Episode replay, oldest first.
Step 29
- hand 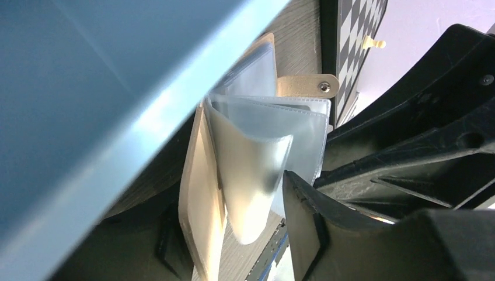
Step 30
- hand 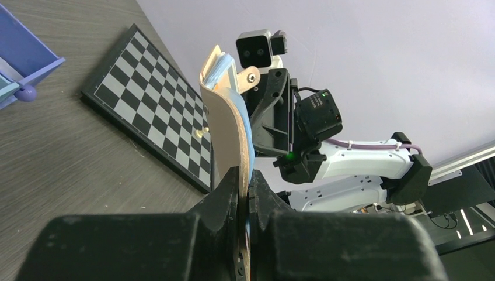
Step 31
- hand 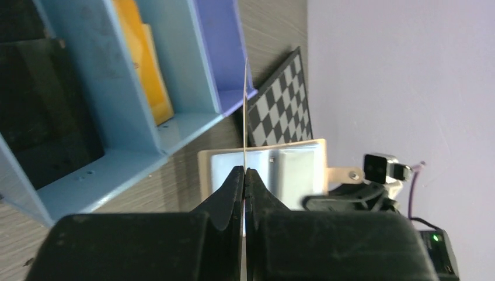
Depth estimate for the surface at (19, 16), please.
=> ~6.0 inches
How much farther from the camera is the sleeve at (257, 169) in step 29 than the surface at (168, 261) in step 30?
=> 3.4 inches
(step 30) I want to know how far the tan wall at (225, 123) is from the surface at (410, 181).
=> ~17.9 inches
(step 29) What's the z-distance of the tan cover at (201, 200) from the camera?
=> ~4.0 inches
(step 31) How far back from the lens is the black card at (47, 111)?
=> ~6.2 inches
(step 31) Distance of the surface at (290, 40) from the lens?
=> ~23.7 inches
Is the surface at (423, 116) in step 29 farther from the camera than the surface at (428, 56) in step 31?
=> no
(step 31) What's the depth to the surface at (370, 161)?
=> ~15.1 inches
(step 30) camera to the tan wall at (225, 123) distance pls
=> ~5.5 inches
